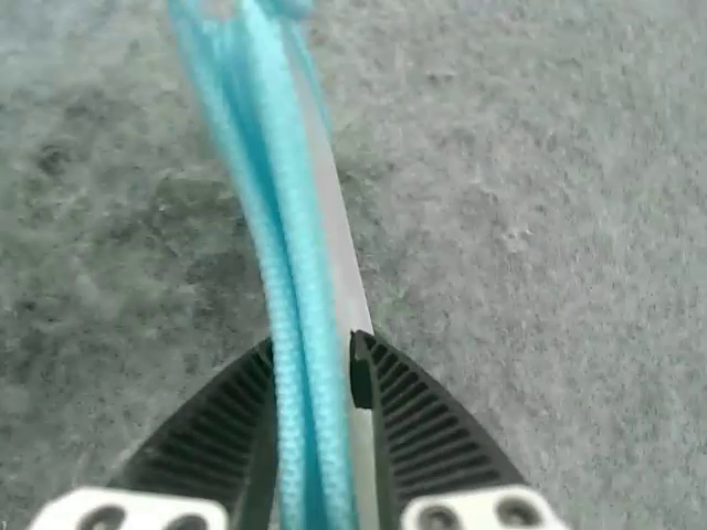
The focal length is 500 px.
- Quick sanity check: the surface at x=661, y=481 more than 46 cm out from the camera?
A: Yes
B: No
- B
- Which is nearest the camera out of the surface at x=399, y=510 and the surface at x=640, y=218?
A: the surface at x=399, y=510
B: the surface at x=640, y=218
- A
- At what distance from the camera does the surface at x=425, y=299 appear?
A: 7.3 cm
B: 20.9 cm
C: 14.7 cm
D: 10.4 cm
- B
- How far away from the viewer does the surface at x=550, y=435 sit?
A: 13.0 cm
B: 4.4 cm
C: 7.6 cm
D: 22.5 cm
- D
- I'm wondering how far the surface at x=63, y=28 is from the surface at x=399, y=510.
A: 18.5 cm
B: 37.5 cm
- A
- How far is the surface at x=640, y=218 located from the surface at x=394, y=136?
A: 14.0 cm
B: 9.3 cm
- A
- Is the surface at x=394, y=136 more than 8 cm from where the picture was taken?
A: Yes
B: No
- A
